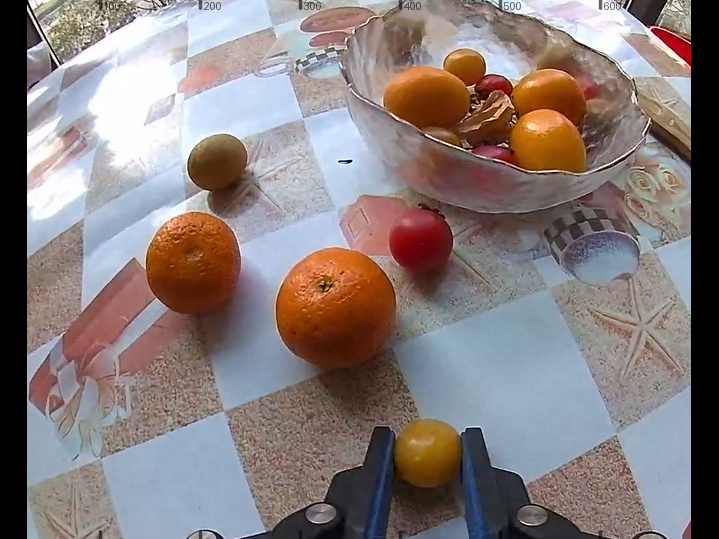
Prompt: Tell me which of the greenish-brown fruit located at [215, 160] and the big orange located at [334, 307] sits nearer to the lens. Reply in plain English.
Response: The greenish-brown fruit located at [215, 160] and the big orange located at [334, 307] differ in depth, and the closer of them is the big orange.

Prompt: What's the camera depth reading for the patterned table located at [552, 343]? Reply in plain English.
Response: The distance from the camera to the patterned table located at [552, 343] is 0.132 m.

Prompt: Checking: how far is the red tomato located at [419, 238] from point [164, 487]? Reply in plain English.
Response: Going straight from the red tomato located at [419, 238] to point [164, 487] covers 0.133 m.

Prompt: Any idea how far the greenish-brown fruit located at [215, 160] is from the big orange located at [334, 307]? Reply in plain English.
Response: The segment joining the greenish-brown fruit located at [215, 160] and the big orange located at [334, 307] has a length of 0.096 m.

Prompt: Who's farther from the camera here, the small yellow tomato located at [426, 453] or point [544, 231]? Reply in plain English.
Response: Seen from the camera, of the small yellow tomato located at [426, 453] and point [544, 231] the further one is point [544, 231].

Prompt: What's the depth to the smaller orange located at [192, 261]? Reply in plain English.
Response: From the viewpoint of this photo, the smaller orange located at [192, 261] is 0.127 m away.

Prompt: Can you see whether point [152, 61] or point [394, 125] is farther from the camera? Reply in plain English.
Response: Of point [152, 61] and point [394, 125], the one farther from the camera is point [152, 61].

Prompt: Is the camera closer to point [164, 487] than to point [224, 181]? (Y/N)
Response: Y

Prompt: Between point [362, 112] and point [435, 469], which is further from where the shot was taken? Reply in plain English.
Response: As for point [435, 469] and point [362, 112], the farther away is point [362, 112].

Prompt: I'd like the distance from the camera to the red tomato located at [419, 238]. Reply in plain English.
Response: From the lens, the red tomato located at [419, 238] is about 0.136 m away.

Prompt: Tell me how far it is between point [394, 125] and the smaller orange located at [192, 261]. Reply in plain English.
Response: Point [394, 125] and the smaller orange located at [192, 261] sit about 0.079 m from each other.

